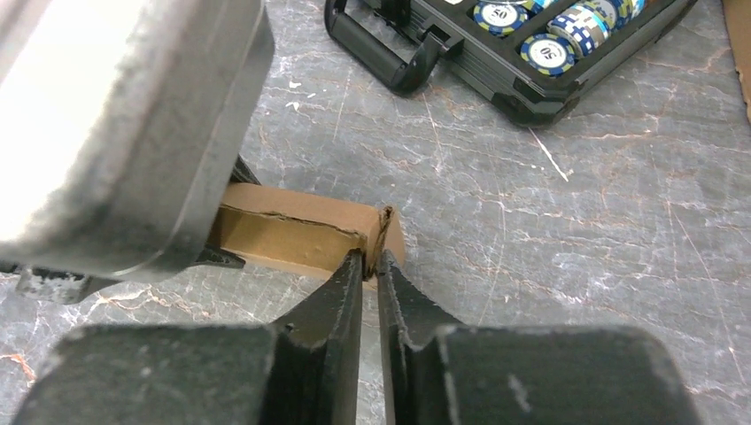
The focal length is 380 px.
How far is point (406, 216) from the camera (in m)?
0.300
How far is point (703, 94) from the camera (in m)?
0.327
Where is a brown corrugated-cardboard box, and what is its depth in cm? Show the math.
Position in the image: (293, 230)
Endpoints: (302, 275), (315, 196)
Span in the image = √((315 − 302)² + (275 − 196)²) = 80 px
Physical span ≈ 3.4 cm
Depth = focal length × physical span / span in the image = 380 × 3.4 / 80 = 16.1 cm
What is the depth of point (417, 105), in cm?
34.2
